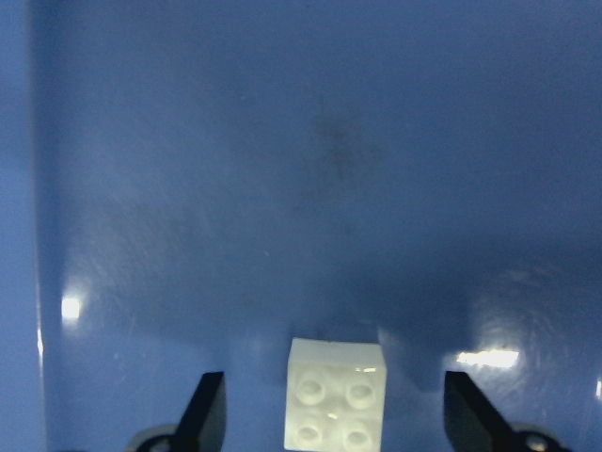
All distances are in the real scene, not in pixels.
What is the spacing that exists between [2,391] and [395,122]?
0.549 ft

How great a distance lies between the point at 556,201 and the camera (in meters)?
0.150

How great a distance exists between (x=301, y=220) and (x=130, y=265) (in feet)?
0.222

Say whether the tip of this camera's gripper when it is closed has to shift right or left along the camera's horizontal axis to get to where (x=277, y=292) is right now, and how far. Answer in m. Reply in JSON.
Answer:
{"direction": "left", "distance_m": 0.022}

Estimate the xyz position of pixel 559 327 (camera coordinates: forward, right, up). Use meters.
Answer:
(0.156, 0.091, -0.037)

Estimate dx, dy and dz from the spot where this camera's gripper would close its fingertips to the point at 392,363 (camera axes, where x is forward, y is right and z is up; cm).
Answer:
(0.2, 2.1, 0.7)

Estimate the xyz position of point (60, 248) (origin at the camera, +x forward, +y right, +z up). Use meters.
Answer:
(0.165, -0.093, -0.009)

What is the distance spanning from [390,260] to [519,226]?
0.151 ft

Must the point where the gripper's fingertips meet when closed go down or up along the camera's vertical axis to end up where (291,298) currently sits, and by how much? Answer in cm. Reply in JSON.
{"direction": "up", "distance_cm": 3.1}

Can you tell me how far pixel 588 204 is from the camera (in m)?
0.149

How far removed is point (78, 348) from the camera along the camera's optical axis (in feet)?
0.562

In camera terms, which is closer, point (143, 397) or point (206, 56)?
point (206, 56)

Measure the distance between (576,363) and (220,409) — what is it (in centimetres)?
12.7

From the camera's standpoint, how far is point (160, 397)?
6.78 inches

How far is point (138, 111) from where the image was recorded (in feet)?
0.514

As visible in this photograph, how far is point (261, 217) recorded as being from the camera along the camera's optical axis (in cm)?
15.9

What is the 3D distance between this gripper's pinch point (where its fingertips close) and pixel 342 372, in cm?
2.0

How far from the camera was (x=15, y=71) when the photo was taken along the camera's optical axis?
146 millimetres

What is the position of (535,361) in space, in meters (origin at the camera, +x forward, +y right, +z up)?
(0.158, 0.084, -0.050)

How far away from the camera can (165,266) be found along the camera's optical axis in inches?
6.47

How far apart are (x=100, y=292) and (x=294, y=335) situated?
7.7 cm

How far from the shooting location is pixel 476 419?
0.394 ft

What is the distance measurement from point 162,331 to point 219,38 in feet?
0.363
